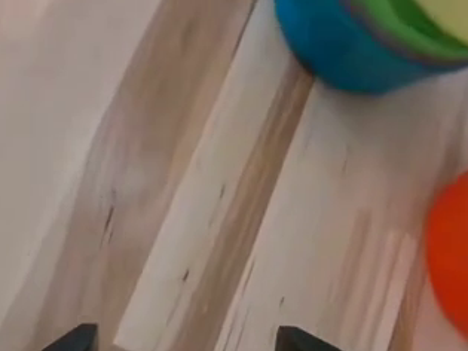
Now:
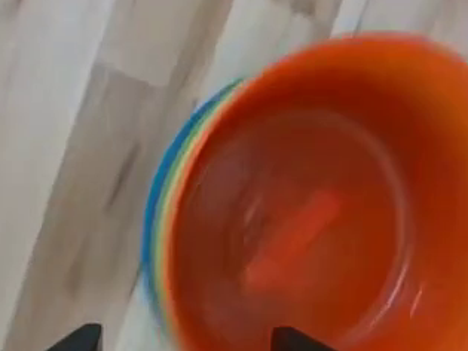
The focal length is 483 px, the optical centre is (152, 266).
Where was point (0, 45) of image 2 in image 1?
out of view
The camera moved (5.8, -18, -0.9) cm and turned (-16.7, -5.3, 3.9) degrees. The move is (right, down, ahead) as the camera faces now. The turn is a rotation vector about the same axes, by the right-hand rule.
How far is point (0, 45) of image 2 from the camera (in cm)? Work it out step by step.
Match in image 1: out of view, so can't triangulate
Depth by eye ≈ 17.8 cm
